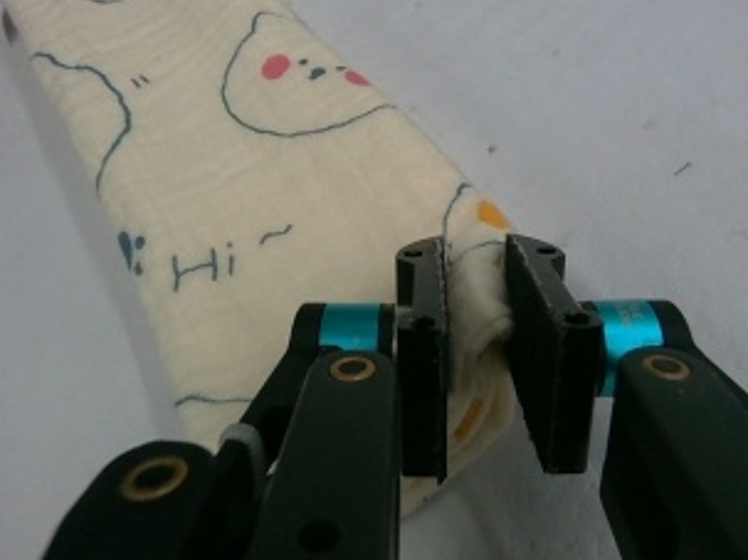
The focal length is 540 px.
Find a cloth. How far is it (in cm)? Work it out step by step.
Position in the image: (267, 178)
Endpoints: (127, 261), (422, 135)
Size in pixels = √((422 - 127)² + (261 - 135)²) = 321 px
Actual size ≈ 7.7 cm
Distance from the camera = focal length · actual size / size in pixels = 540 · 7.7 / 321 = 13.0 cm
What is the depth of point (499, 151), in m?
0.134
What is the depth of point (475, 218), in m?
0.103
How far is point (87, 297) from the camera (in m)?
0.145
